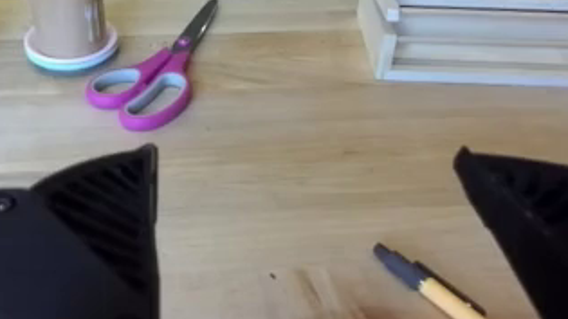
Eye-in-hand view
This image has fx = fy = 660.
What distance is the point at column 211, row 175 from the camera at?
41.6 centimeters
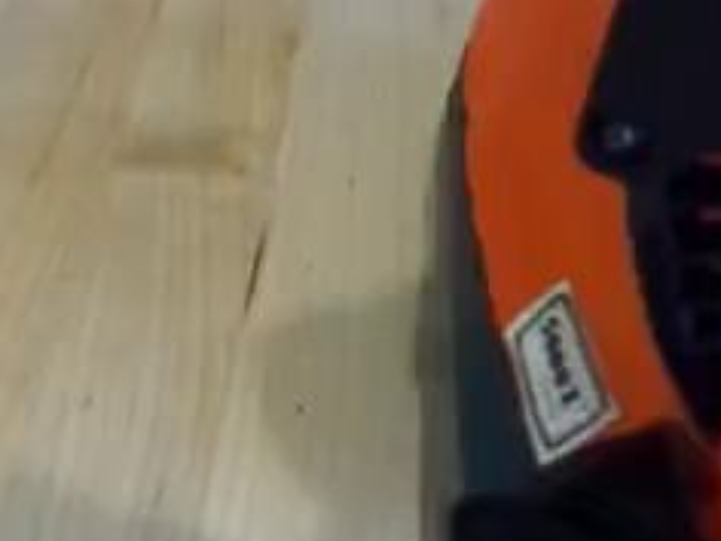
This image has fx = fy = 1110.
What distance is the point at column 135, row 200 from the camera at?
32.0 centimeters
